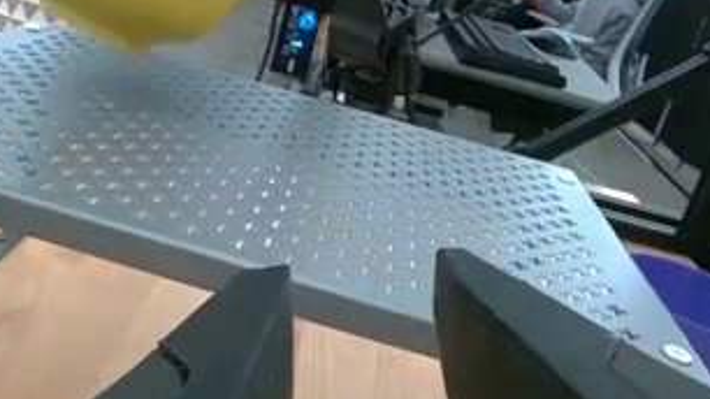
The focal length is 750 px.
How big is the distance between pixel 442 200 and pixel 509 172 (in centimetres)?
6.9

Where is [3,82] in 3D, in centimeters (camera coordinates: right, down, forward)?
(-14.7, -4.9, 29.8)

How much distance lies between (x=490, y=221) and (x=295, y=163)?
8.0 cm

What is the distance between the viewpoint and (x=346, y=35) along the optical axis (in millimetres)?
720

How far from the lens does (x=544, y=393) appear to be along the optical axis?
2.90 inches

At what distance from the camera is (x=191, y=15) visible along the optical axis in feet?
1.034

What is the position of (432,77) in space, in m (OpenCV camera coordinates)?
(0.112, -0.180, 1.110)

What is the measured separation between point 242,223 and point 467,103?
0.907 m

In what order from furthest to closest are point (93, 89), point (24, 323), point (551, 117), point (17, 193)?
1. point (551, 117)
2. point (24, 323)
3. point (93, 89)
4. point (17, 193)

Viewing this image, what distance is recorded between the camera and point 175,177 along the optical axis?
256 mm

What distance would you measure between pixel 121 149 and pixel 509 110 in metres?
0.898

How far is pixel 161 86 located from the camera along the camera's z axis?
0.352 meters

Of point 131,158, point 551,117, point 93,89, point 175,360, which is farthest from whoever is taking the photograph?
point 551,117

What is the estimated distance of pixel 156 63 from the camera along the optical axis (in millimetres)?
383

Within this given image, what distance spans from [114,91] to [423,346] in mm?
186

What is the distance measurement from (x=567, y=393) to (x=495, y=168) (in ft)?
1.000

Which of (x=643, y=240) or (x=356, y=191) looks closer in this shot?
(x=356, y=191)

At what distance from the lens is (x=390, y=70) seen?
2.442ft

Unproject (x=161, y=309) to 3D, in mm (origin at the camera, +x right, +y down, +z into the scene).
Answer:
(-111, 62, 424)

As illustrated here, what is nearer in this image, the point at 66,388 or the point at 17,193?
the point at 17,193

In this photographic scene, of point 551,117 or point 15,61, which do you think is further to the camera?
point 551,117

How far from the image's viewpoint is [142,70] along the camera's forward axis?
37.0cm

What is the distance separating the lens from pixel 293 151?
315 mm
